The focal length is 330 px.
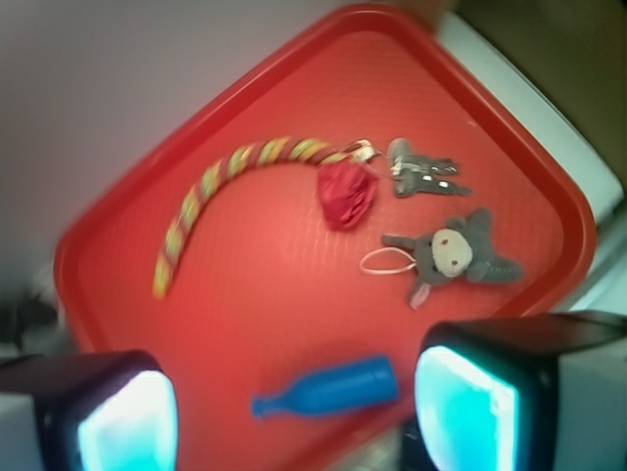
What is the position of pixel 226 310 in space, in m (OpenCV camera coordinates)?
(-0.074, 0.064, 0.274)

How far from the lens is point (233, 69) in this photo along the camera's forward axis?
0.278 m

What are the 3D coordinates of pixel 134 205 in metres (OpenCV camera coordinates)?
(-0.170, -0.029, 0.298)

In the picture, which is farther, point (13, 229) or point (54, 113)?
point (13, 229)

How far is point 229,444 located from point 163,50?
31.6 centimetres

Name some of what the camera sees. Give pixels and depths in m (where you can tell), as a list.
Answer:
- rope [218,175]
- blue bottle [329,389]: 0.231 m

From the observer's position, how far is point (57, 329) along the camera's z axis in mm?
291

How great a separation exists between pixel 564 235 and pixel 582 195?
34mm

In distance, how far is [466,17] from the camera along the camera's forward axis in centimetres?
28.3

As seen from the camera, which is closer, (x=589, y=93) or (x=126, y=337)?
(x=589, y=93)

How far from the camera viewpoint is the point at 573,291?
0.241 meters

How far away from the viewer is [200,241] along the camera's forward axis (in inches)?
11.23

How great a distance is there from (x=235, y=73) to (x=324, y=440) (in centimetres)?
31.6

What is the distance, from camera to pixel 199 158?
0.974ft

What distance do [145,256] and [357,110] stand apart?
231 millimetres

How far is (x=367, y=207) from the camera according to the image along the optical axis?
0.806ft

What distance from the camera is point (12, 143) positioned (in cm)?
21.1

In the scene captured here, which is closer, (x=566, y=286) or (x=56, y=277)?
(x=566, y=286)
